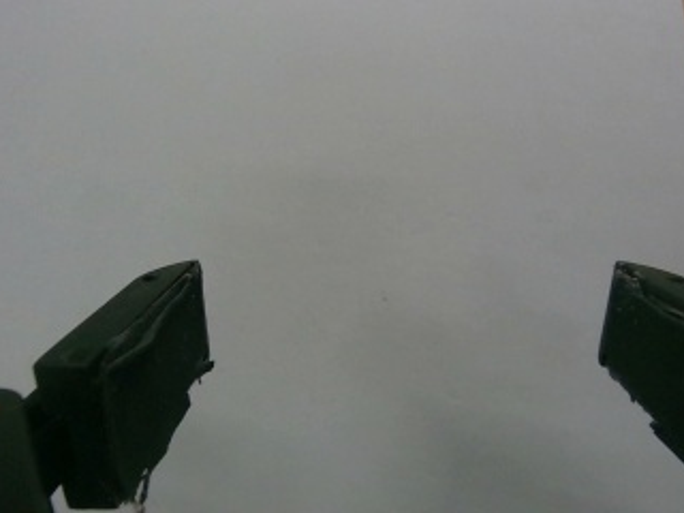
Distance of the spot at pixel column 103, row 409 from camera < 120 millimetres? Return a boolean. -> true
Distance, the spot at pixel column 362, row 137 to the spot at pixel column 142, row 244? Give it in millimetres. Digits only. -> 100
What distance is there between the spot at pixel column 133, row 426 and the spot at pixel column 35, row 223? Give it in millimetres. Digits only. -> 155
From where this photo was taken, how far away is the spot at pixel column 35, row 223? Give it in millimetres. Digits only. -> 189
